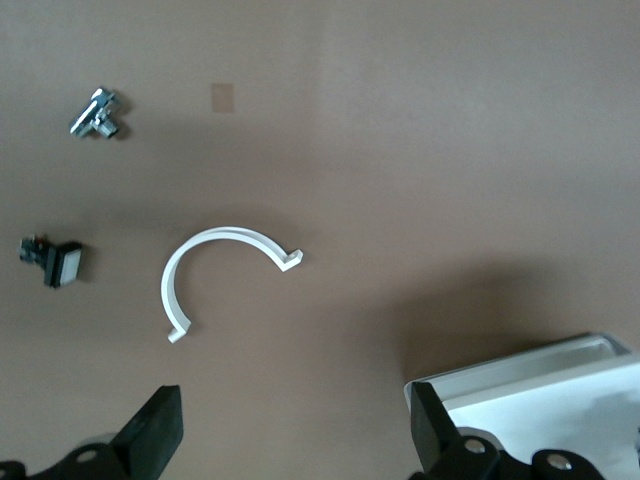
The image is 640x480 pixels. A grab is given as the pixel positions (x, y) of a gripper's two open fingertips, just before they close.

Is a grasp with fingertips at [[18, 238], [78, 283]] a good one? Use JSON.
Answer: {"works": true}

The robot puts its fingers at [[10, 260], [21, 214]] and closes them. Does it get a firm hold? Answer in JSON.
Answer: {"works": false, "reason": "misses"}

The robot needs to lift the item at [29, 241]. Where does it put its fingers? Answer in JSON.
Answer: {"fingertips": [[16, 242], [86, 272]]}

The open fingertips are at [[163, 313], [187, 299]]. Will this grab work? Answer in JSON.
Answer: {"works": true}

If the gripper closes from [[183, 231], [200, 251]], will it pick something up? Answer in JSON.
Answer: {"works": true}

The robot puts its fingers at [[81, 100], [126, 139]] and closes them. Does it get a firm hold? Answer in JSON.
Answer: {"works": true}

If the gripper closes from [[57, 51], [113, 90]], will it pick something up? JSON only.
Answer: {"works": false, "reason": "slips"}

